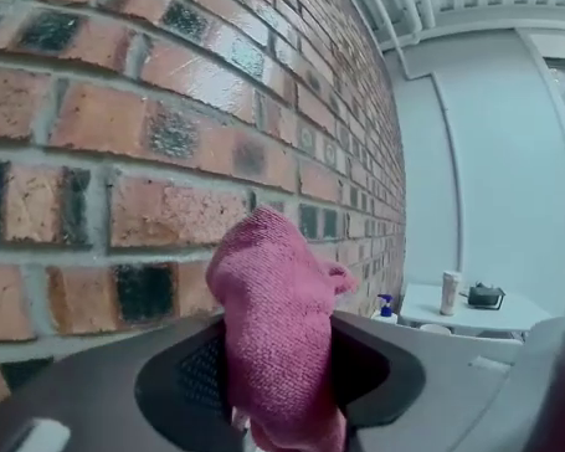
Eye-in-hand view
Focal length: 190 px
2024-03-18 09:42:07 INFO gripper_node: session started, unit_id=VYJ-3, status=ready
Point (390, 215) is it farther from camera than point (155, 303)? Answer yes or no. yes
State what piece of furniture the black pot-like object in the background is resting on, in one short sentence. It is resting on a white table.
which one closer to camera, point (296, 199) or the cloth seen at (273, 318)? cloth seen at (273, 318)
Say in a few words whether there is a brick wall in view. Yes, there is.
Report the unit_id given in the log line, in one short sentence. The unit_id is VYJ-3.
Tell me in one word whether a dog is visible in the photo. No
